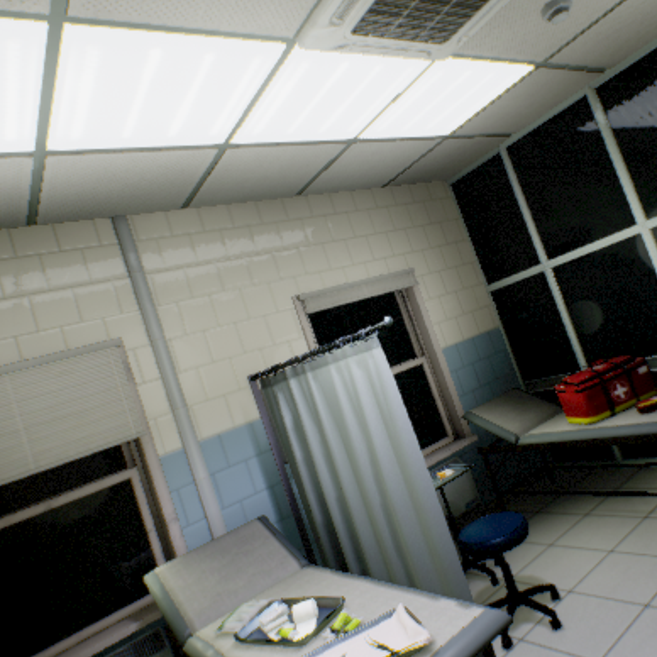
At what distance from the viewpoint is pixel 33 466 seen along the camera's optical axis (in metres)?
3.40

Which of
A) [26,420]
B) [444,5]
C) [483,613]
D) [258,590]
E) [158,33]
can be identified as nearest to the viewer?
[483,613]

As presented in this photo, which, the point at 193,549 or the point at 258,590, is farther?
the point at 193,549

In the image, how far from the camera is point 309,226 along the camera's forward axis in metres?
4.78

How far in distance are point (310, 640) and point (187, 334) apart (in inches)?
91.9

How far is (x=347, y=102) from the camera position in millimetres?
3306

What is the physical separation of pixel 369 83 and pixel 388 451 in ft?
6.95

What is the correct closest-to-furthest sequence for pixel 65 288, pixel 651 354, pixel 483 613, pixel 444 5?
pixel 483 613
pixel 444 5
pixel 65 288
pixel 651 354

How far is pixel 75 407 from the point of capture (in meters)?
3.57

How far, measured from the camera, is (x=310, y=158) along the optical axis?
3997 millimetres

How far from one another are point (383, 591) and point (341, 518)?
2.71ft

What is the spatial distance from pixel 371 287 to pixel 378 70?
7.06 ft

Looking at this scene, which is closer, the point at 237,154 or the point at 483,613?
the point at 483,613

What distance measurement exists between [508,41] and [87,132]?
96.2 inches

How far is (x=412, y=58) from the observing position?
2.91 metres

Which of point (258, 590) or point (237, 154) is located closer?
point (258, 590)

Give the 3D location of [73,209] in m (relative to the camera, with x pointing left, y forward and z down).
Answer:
(1.62, 3.65, -0.78)

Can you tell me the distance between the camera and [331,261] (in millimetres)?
4809

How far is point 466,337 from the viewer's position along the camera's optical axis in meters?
5.39

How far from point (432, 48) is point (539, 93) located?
1751mm

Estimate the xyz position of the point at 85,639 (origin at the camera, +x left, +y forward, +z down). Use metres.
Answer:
(1.42, 3.48, 1.84)

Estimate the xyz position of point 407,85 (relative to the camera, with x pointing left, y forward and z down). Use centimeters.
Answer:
(-51, 331, -153)

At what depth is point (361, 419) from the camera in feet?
9.63
